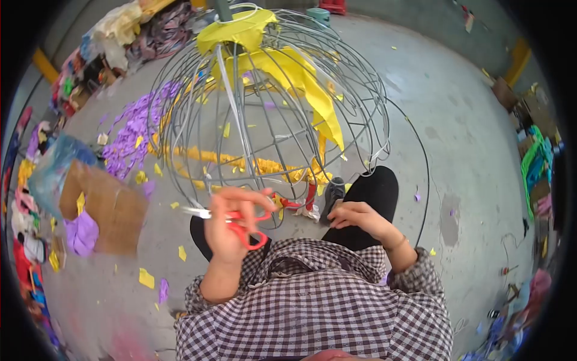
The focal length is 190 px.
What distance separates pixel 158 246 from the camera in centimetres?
97.5

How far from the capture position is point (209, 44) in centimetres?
29.1

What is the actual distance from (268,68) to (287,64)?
0.06 metres

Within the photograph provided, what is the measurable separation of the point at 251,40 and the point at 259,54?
2.61 inches

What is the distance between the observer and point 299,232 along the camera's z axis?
37.73 inches

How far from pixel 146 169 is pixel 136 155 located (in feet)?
0.75

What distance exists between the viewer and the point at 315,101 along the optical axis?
41.6cm

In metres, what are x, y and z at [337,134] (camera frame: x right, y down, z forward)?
(0.149, -0.141, 0.468)

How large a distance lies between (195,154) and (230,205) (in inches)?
16.58

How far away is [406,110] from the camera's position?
115.0 centimetres

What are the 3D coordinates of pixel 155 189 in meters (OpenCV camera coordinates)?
(-0.929, 0.015, 1.129)

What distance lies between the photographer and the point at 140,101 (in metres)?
1.49

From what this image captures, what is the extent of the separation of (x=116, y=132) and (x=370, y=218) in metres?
2.39

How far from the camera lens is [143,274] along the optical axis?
919 millimetres

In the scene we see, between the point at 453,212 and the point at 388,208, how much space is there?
96.4 centimetres

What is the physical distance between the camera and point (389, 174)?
19.94 inches

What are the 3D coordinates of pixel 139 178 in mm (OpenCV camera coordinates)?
(-1145, -72, 1160)

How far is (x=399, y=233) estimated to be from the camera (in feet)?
1.11
